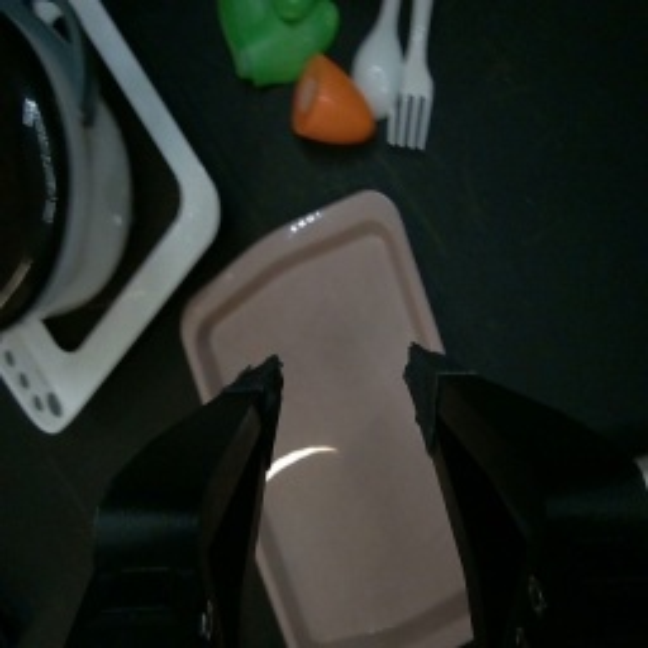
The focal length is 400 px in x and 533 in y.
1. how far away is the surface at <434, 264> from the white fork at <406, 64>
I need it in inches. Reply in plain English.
distance from the white fork at <406, 64> to the surface at <434, 264> is roughly 3.4 inches
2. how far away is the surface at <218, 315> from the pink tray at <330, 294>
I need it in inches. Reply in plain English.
distance from the pink tray at <330, 294> to the surface at <218, 315> is roughly 2.9 inches
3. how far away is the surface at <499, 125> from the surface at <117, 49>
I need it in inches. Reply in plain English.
distance from the surface at <117, 49> to the surface at <499, 125> is roughly 8.5 inches
